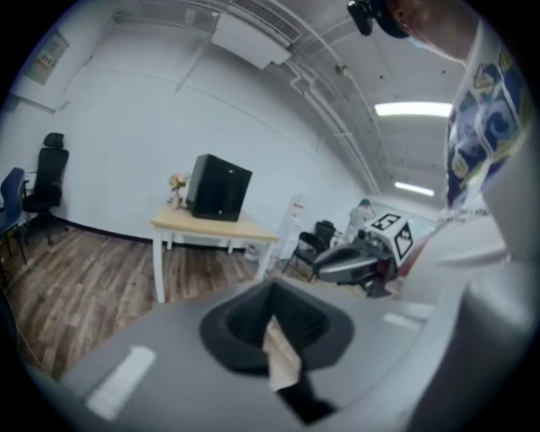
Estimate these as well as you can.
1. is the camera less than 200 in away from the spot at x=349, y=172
yes
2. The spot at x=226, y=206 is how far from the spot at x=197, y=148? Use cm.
103.1
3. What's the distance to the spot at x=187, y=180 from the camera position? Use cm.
83.7
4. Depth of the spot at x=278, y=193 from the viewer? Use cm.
223.0
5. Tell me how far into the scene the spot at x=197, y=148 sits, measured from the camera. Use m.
1.366
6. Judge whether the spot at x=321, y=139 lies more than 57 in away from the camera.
yes
